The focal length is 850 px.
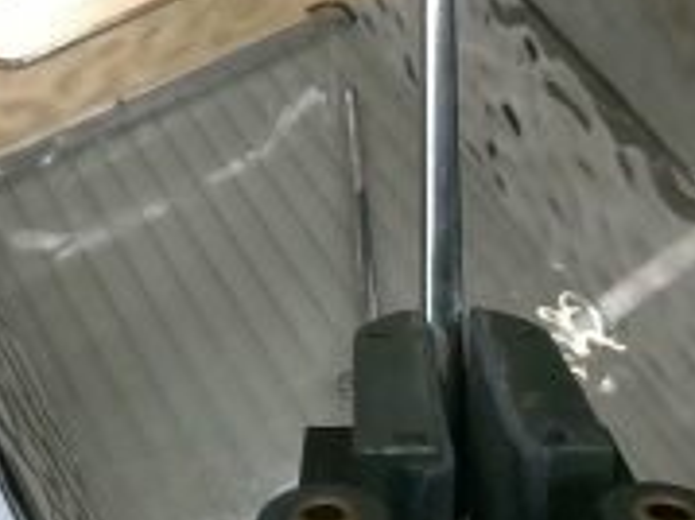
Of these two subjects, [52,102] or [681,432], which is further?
[52,102]

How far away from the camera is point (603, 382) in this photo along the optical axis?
235 mm

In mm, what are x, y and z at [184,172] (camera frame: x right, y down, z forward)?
(-51, -27, 272)

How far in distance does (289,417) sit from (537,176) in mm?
97

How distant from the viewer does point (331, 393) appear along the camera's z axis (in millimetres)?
236

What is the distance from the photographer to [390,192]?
26.7 cm

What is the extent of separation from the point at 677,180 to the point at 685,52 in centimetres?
6.5

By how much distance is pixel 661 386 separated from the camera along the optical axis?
0.755 ft

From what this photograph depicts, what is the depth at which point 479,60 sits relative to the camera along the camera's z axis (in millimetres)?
241

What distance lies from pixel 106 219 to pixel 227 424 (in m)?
0.08

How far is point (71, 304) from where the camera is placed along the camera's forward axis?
0.25m

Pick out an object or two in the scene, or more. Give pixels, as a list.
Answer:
- rod (440, 91)

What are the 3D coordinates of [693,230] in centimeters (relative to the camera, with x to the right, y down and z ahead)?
(7.8, -0.7, 18.9)

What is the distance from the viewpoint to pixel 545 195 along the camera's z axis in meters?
0.24

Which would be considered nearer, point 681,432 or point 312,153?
point 681,432

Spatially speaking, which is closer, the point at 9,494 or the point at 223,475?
the point at 9,494

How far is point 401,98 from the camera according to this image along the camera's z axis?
28.5cm

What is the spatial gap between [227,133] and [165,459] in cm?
10.9
